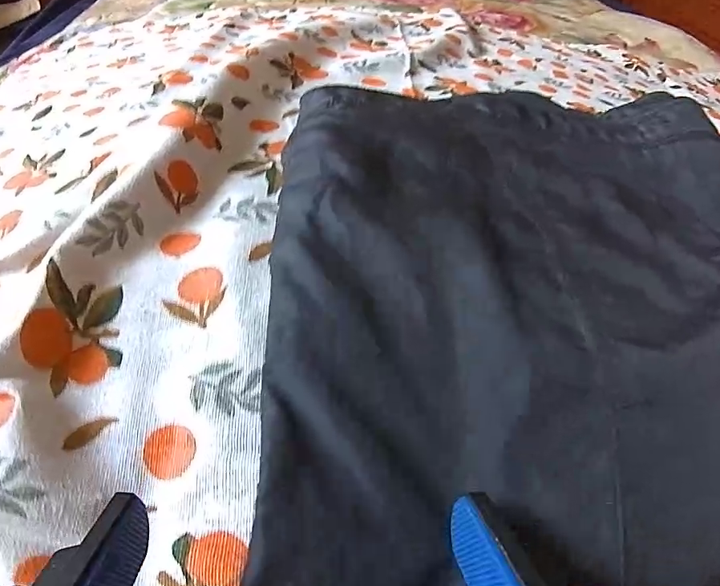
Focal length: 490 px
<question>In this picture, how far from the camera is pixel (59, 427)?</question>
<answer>0.142 m</answer>
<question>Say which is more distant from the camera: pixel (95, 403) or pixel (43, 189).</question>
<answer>pixel (43, 189)</answer>
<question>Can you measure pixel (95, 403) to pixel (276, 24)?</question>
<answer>0.532 m</answer>
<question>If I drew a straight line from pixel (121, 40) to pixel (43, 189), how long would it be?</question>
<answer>0.381 m</answer>
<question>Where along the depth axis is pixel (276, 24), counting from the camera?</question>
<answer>0.537 m</answer>
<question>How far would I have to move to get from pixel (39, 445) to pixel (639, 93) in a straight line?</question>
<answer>0.652 m</answer>
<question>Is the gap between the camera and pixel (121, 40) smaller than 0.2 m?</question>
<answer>no</answer>
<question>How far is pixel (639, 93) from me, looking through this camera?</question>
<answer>0.500 m</answer>
